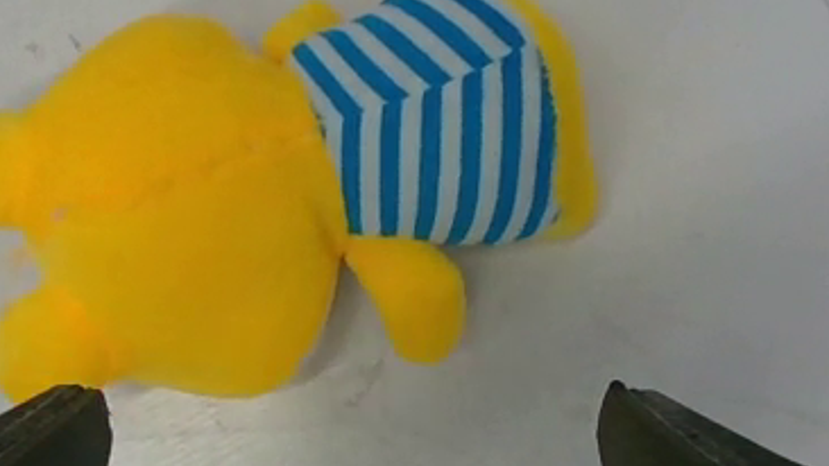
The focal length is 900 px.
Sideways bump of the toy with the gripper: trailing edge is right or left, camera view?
Right.
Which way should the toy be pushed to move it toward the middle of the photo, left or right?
Right.
